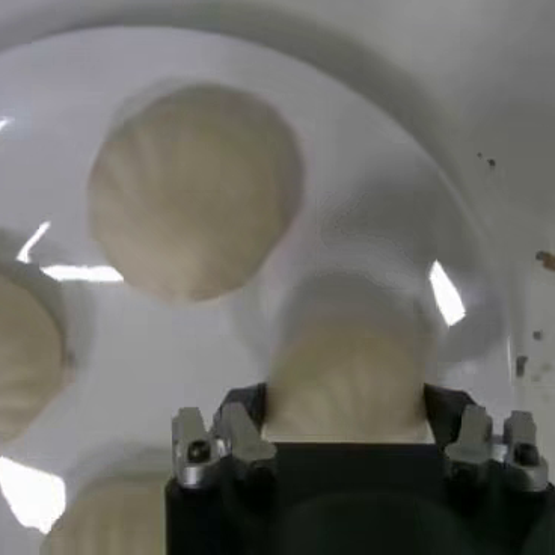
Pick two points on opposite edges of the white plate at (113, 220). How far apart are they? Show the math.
Actual span: about 17.2 cm
Edges: (59, 37), (170, 414)
Apparent span = sqrt((170 - 59)^2 + (414 - 37)^2) = 393 px
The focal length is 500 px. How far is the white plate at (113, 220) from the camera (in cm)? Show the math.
Depth = focal length * actual span / apparent span = 500 * 17.2 / 393 = 21.9 cm
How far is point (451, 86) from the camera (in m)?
0.23
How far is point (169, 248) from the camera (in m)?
0.20
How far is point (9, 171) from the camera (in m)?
0.21
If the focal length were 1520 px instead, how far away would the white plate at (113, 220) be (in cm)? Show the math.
Depth = focal length * actual span / apparent span = 1520 * 17.2 / 393 = 66.5 cm
